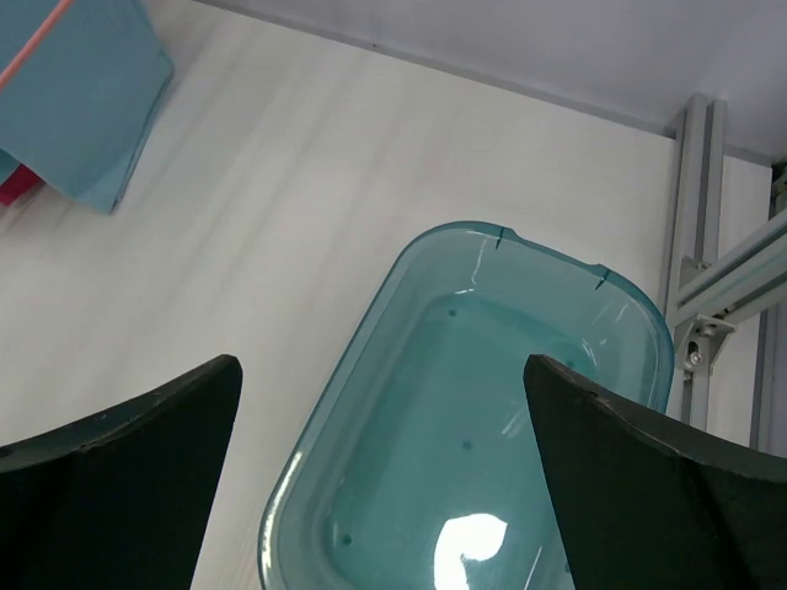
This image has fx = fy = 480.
How far sideways must you move the gripper to be aligned with the teal bin @ (411, 486)?
Answer: 2.0 cm to the right
How far ahead of your fingertips is the teal bin @ (411, 486), counting only the way the gripper faces?
Answer: 6.9 cm
